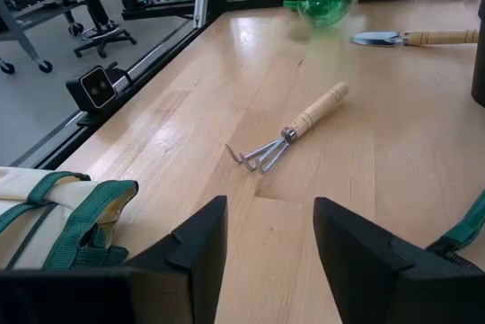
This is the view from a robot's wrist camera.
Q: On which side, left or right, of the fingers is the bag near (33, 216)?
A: left
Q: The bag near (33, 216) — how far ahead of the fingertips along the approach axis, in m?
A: 0.063 m
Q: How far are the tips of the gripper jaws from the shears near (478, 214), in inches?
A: 6.2 in
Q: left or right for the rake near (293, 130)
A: right
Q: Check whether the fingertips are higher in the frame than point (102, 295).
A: yes
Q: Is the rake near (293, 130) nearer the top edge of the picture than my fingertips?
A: yes
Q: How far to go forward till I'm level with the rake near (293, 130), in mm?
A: 171 mm
